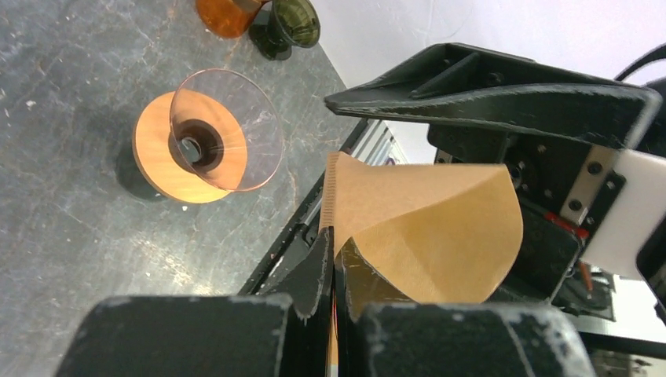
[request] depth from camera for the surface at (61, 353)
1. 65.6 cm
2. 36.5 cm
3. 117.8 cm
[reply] 2
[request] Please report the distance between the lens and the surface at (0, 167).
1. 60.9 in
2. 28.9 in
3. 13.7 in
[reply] 3
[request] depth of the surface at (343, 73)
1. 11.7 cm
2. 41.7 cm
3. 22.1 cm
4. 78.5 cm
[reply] 4
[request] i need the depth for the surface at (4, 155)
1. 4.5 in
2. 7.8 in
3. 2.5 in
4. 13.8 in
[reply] 4
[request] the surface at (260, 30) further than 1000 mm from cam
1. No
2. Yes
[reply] 1
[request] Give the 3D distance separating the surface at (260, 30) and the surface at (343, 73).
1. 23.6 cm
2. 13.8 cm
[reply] 1
